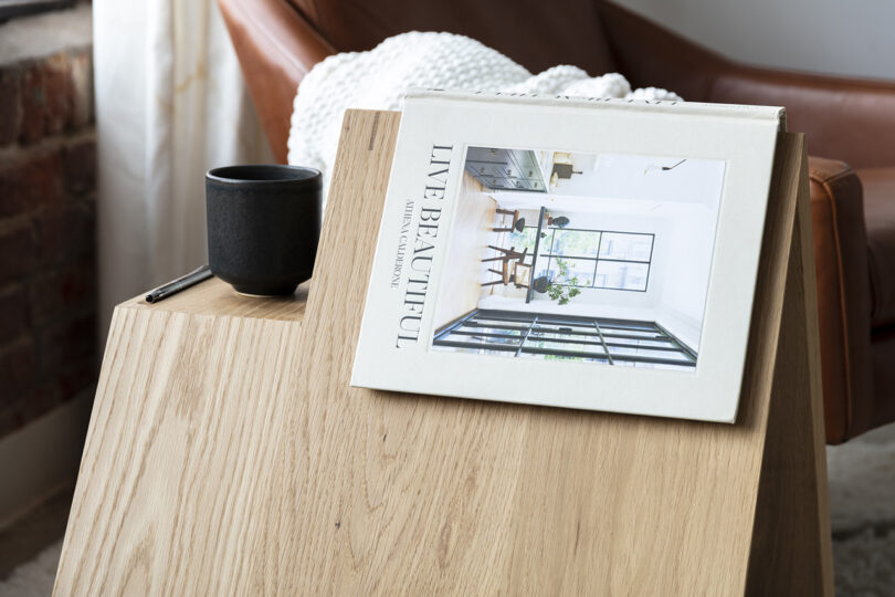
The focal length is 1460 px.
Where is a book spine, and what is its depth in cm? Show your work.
Position in the image: (607, 105)
Opposite edges: (404, 95), (782, 115)
Apparent span = √((782 − 404)² + (115 − 95)²) = 379 px
Actual span ≈ 27.8 cm
Distance = focal length × actual span / apparent span = 1460 × 27.8 / 379 = 107.1 cm
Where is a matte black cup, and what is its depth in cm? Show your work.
Position in the image: (263, 226)
Opposite edges: (262, 295), (263, 165)
Apparent span = √((263 − 262)² + (295 − 165)²) = 130 px
Actual span ≈ 10.6 cm
Distance = focal length × actual span / apparent span = 1460 × 10.6 / 130 = 119.0 cm
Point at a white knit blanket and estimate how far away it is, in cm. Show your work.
Position in the image: (421, 71)
Opposite edges: (295, 101), (680, 97)
Apparent span = √((680 − 295)² + (101 − 97)²) = 385 px
Actual span ≈ 38.2 cm
Distance = focal length × actual span / apparent span = 1460 × 38.2 / 385 = 144.9 cm
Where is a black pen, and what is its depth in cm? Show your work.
Position in the image: (179, 284)
Opposite edges: (146, 300), (210, 270)
Apparent span = √((210 − 146)² + (300 − 270)²) = 71 px
Actual span ≈ 5.9 cm
Distance = focal length × actual span / apparent span = 1460 × 5.9 / 71 = 121.3 cm
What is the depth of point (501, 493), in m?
1.035
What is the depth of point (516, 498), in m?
1.033
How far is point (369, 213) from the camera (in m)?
1.099
